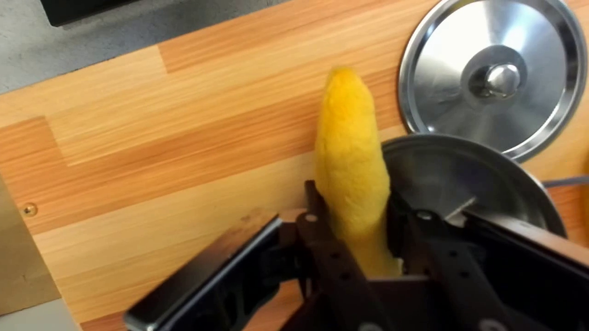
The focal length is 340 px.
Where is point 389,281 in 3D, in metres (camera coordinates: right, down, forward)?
(0.026, 0.031, 0.092)

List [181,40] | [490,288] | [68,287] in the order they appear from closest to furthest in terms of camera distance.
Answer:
[490,288]
[181,40]
[68,287]

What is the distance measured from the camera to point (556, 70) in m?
0.179

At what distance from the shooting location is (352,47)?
17.7cm

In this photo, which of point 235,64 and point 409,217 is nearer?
point 409,217

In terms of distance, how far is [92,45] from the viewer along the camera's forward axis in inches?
27.92

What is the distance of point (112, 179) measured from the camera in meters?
0.188

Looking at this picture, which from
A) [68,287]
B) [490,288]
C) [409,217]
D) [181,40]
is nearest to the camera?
[490,288]

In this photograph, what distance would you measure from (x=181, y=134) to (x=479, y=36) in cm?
16.5

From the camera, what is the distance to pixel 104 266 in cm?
19.9

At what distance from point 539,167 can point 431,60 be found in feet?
0.295

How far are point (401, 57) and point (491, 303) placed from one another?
13.5 centimetres

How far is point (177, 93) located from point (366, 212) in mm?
116

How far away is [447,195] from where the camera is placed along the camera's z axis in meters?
0.170

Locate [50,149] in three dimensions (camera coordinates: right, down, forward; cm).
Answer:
(-13.2, -0.9, 18.4)

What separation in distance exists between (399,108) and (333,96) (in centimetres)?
5.7

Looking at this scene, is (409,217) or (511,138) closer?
(409,217)

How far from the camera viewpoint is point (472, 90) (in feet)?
0.591

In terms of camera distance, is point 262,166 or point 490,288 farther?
point 262,166

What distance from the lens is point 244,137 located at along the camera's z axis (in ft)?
0.608

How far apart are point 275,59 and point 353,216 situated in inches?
3.71

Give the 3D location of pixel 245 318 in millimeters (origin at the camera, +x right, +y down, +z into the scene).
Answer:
(-12, 38, 84)

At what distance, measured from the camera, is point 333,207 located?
0.142 metres
